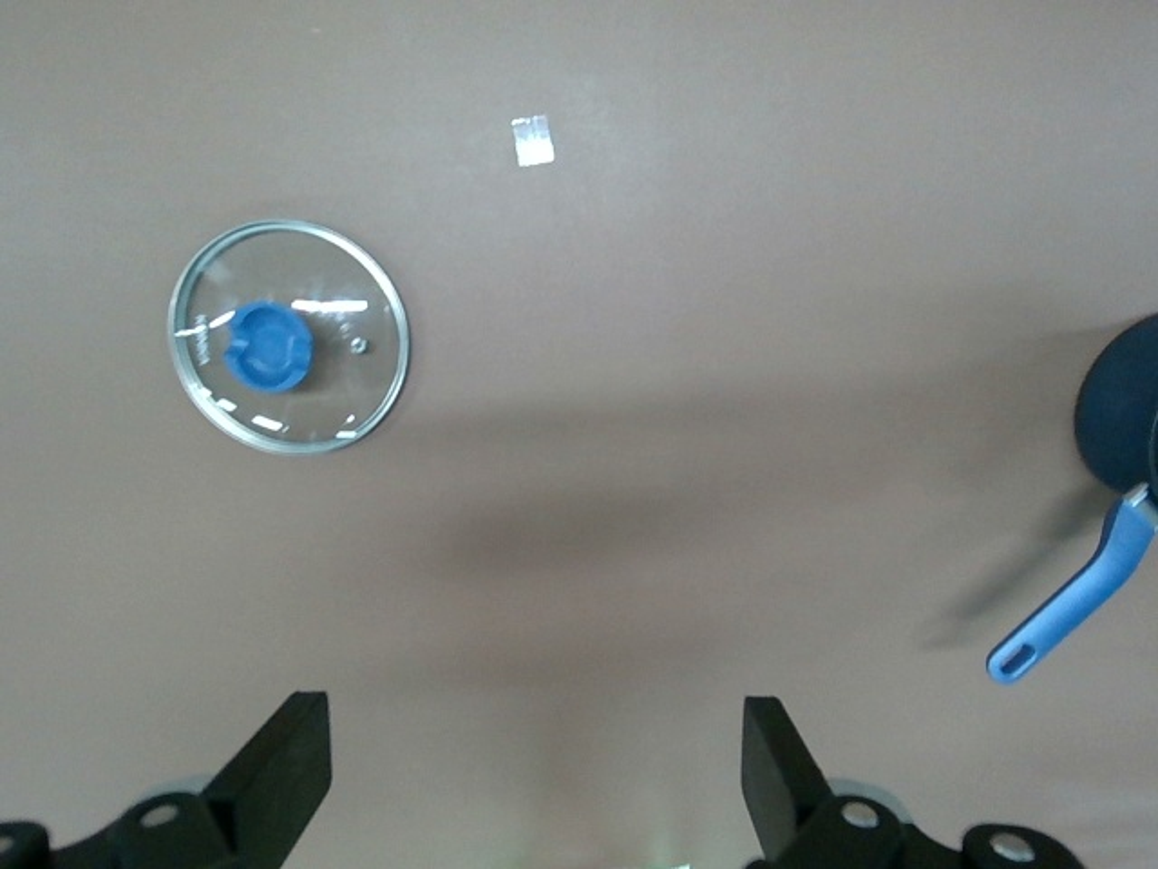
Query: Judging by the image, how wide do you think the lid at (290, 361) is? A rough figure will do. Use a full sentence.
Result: Side to side, the width of the lid at (290, 361) is about 18 centimeters.
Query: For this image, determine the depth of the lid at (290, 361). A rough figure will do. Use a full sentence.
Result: From the lens, the lid at (290, 361) is about 49 centimeters away.
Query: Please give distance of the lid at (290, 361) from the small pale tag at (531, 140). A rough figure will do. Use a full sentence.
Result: The lid at (290, 361) and the small pale tag at (531, 140) sit about 23 centimeters from each other.
